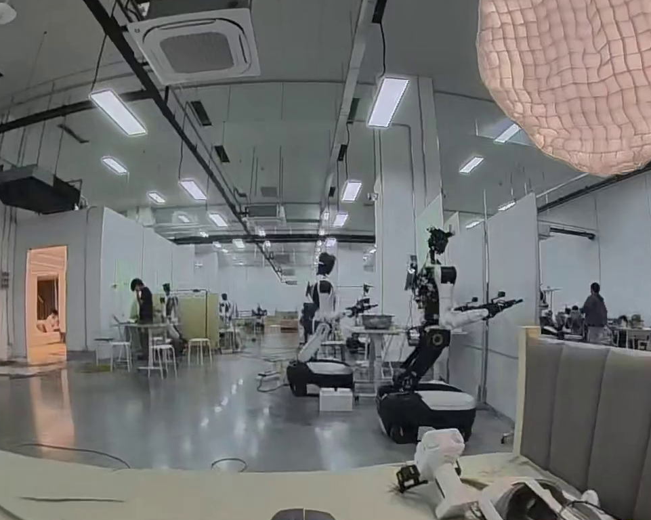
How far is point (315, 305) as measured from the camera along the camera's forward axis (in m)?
4.049

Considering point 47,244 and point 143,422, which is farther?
point 47,244

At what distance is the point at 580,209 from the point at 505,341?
6.783 m

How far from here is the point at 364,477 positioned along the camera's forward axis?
870 millimetres

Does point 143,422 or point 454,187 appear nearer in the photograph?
point 143,422

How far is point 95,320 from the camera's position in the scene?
6.107 meters

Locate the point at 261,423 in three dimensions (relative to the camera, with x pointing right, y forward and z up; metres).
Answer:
(-0.523, 2.880, -1.311)

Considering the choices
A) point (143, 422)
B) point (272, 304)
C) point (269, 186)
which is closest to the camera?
point (143, 422)

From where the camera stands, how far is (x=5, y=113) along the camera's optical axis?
4.957 metres

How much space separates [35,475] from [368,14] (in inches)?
186.19

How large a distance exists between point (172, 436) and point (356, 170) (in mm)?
6013

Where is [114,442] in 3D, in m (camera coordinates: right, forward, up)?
(-1.537, 2.273, -1.253)

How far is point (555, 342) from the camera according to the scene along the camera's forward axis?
872mm

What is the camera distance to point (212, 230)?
7947mm

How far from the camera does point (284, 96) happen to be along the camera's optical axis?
6592mm

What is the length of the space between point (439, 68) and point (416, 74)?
410 millimetres

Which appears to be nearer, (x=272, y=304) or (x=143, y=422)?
(x=143, y=422)

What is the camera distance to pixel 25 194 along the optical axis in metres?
5.532

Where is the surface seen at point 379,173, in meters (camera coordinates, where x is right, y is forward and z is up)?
(0.893, 6.337, 1.452)

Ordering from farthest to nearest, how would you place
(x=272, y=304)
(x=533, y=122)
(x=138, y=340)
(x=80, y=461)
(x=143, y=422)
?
(x=272, y=304) > (x=138, y=340) > (x=143, y=422) > (x=80, y=461) > (x=533, y=122)

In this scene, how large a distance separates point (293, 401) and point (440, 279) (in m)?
2.029

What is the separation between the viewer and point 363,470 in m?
0.909

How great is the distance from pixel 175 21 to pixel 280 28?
2.847 m
